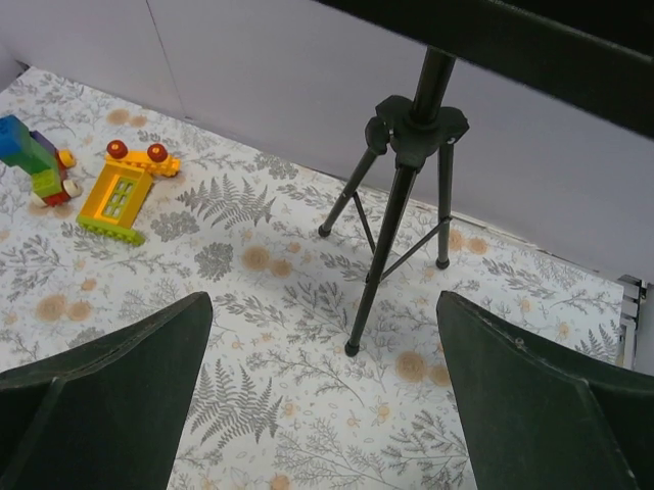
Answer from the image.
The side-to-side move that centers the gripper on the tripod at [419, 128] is 66 millimeters to the right.
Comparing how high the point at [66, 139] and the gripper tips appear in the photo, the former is higher.
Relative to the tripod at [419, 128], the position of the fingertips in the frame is lower.
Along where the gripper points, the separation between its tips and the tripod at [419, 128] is 167 millimeters.
